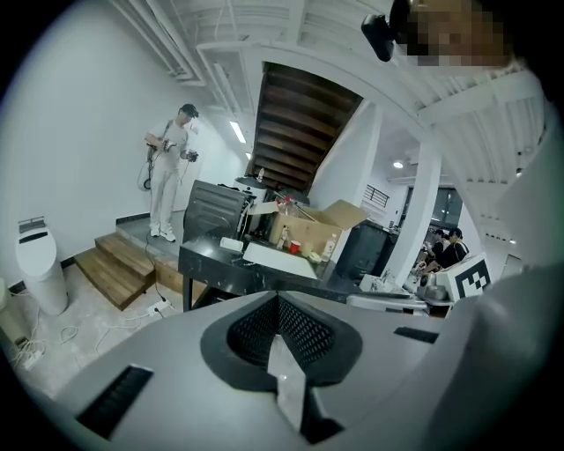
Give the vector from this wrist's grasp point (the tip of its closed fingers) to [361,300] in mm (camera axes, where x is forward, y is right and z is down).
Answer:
(25, 90, 38)

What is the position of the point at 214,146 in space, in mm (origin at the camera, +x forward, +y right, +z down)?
(3054, -1798, -2142)

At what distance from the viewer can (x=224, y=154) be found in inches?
149.41

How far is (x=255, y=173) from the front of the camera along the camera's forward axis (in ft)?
9.500

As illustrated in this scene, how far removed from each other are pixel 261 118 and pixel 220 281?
233.7 cm

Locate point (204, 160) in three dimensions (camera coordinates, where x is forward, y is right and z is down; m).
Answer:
(2.894, -1.931, -1.651)

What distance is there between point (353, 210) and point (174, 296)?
1.966m

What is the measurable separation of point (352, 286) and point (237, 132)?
12.903 ft

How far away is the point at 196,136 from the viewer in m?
2.200

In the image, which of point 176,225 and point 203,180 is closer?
point 176,225

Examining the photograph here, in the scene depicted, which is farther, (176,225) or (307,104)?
(176,225)

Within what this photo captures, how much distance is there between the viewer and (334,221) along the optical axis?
1216 mm

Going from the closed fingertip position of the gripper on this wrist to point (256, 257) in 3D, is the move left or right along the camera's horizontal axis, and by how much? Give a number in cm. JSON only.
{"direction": "left", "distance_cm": 14.8}

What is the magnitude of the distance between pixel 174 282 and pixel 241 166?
538.2 cm

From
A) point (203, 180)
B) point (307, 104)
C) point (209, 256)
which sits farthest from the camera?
point (203, 180)

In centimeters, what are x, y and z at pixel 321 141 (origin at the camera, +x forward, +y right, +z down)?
(195.0, 66.5, -141.3)

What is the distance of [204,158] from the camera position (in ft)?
9.374

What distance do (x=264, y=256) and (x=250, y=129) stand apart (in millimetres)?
3845

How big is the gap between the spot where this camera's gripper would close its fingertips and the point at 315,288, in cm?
56.6

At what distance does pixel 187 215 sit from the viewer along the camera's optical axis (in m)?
1.092

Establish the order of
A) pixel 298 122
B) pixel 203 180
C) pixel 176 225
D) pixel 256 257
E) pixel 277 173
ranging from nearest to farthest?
1. pixel 256 257
2. pixel 298 122
3. pixel 176 225
4. pixel 277 173
5. pixel 203 180

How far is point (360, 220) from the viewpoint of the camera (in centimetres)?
99.6

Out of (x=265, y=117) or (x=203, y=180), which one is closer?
(x=265, y=117)

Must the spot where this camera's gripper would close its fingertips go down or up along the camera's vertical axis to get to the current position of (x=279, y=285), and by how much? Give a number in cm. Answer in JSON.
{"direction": "down", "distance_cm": 22.2}

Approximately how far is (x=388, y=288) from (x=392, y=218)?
780.6cm

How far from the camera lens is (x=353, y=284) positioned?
757 millimetres

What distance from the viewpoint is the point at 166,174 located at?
1264 millimetres
